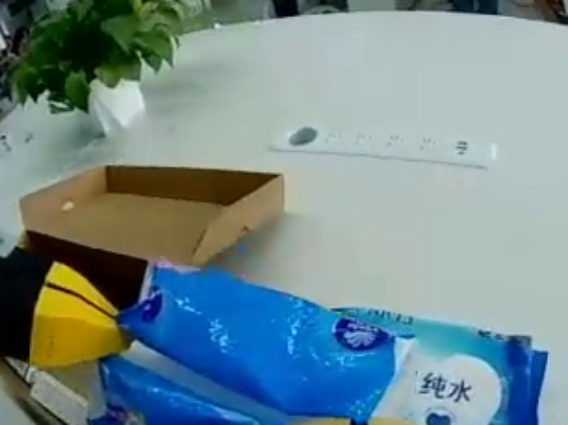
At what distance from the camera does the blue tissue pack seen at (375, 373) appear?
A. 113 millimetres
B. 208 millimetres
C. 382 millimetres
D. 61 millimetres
A
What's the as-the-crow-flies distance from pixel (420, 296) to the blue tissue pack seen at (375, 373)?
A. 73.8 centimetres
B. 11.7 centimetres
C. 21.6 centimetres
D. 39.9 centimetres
C
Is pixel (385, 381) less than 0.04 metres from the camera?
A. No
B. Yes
A
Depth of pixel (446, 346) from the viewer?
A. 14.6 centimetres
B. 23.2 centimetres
B
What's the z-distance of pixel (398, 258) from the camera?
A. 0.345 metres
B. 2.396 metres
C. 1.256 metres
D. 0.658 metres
A
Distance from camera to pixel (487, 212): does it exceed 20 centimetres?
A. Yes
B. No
A
